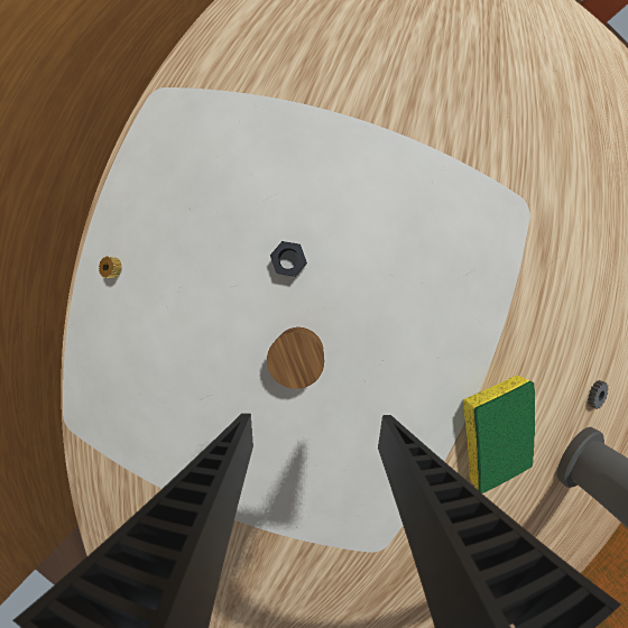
Prompt: What's the depth to the sponge at (x=500, y=432), in mm? A rough figure will do.
Response: 212 mm

Prompt: What's the depth to the nut at (x=277, y=258), in mm? A rough figure will do.
Response: 220 mm

Prompt: What's the depth to the cylinder at (x=296, y=358), in mm? A rough figure will do.
Response: 205 mm

Prompt: What's the depth to the gear at (x=110, y=267), in mm? A rough figure will do.
Response: 222 mm

Prompt: What's the depth to the point at (x=565, y=516), in mm? A rough figure will do.
Response: 255 mm

Prompt: What's the depth to the point at (x=489, y=322), in mm? A rough figure will do.
Response: 234 mm

